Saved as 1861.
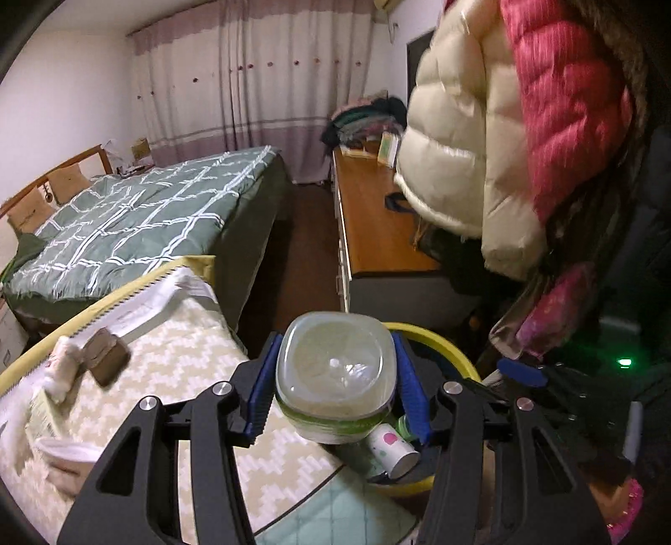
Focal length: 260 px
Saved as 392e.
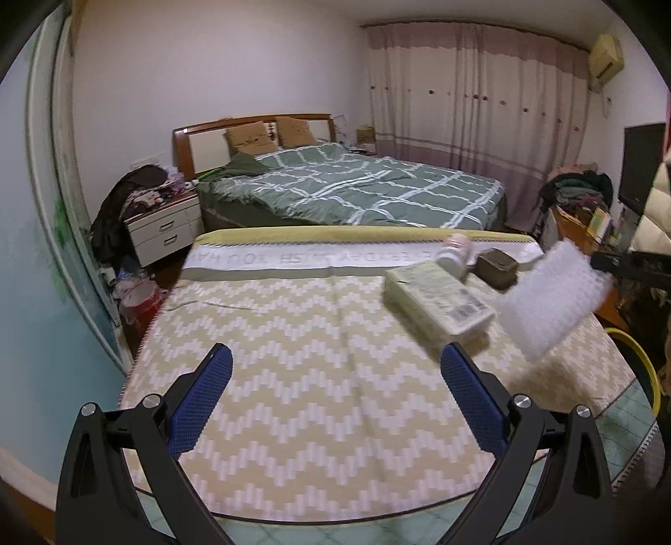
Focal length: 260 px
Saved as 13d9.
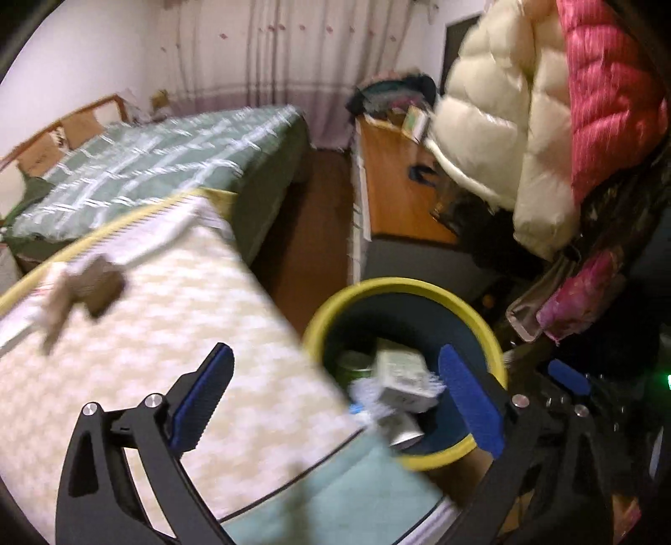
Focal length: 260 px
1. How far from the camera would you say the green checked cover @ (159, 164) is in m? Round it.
0.90 m from the camera.
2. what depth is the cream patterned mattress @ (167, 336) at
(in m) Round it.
Somewhere near 0.19 m.
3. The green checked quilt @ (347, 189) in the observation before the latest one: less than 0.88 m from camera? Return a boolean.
False
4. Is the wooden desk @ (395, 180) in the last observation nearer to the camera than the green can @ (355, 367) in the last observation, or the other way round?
It's the green can.
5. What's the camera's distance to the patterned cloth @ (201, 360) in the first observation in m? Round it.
About 0.25 m.
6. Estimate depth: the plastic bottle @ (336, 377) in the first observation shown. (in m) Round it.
0.09 m, roughly.
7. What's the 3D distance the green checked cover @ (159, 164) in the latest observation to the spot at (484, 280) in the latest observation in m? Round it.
They're about 1.37 m apart.
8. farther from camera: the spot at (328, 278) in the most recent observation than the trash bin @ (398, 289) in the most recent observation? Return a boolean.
True
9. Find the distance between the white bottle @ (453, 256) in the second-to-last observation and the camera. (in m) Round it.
It's roughly 0.31 m from the lens.
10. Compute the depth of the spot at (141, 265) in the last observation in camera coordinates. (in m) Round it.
Close to 0.25 m.
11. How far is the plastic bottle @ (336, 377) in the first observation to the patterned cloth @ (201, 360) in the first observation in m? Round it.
Approximately 0.22 m.
